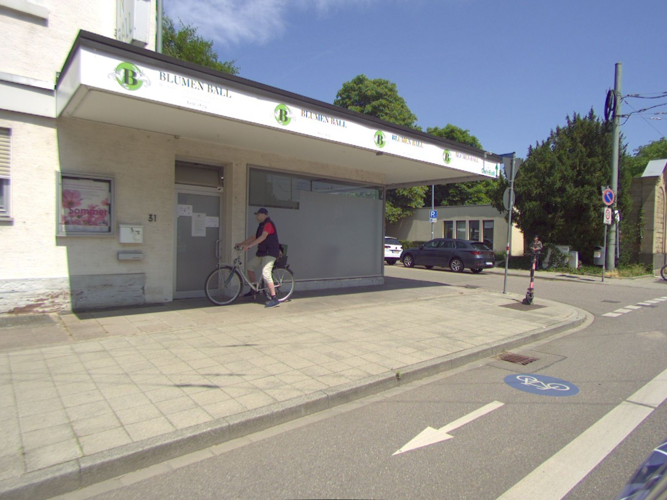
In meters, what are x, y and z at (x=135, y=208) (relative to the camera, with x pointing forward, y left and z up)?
(7.39, 3.54, 0.71)

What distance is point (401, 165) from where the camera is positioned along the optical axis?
10490 mm

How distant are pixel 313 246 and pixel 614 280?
41.0ft

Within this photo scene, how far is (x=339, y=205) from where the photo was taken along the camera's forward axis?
10.5m

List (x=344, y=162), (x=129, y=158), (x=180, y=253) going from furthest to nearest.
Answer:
(x=344, y=162) → (x=180, y=253) → (x=129, y=158)

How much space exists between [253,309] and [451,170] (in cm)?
668

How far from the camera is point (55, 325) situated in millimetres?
5836

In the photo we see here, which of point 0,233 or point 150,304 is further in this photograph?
point 150,304

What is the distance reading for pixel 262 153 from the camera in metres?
8.99

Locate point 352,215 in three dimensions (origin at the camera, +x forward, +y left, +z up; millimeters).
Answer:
(10810, -490, 869)

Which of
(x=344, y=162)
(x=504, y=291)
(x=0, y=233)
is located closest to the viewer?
(x=0, y=233)

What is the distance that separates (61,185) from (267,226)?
3.38 m

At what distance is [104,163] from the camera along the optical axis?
7049 millimetres

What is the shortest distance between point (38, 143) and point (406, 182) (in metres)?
10.2

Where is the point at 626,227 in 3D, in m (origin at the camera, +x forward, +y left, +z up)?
(18.37, -13.07, 0.97)

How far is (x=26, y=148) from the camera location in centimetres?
634

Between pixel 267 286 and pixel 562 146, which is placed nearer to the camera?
pixel 267 286

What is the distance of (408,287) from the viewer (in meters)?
11.2

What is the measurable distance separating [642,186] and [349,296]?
17.7 metres

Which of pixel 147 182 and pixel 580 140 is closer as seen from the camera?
pixel 147 182

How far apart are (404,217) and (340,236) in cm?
2179

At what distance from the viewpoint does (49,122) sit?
21.5 feet

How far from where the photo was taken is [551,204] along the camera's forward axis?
66.0 feet
